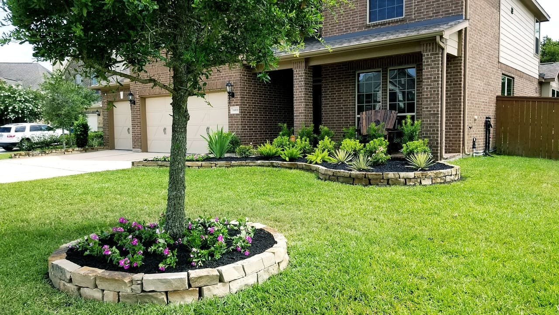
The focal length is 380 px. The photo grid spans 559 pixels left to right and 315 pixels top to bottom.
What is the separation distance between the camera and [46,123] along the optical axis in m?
20.0

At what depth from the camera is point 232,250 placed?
11.2ft

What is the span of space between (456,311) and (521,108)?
1061 cm

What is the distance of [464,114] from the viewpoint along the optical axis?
382 inches

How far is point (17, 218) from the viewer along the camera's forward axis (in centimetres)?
514

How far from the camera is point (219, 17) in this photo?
116 inches

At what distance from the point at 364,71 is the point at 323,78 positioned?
1345mm

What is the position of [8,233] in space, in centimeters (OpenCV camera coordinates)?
(-317, 89, 446)

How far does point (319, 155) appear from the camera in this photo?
28.1 ft

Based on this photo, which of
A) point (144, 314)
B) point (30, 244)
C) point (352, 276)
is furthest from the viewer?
point (30, 244)

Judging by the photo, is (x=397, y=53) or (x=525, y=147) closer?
(x=397, y=53)

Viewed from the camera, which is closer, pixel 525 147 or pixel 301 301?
pixel 301 301

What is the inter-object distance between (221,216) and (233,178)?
9.58 feet

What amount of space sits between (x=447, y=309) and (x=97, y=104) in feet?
87.7

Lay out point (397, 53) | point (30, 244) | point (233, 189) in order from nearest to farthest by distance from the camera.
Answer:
point (30, 244) → point (233, 189) → point (397, 53)

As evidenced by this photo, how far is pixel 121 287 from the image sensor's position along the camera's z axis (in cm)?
280

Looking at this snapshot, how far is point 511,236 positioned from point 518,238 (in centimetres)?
9

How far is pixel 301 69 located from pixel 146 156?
6.45 metres

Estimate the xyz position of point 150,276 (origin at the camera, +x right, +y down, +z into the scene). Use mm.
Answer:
(-951, 874, 2820)

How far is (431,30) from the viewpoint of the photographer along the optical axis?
8.45 metres

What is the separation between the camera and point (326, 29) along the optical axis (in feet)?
39.7

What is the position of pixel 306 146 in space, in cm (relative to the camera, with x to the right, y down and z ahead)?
(67, -27, 962)

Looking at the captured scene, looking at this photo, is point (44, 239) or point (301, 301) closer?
point (301, 301)
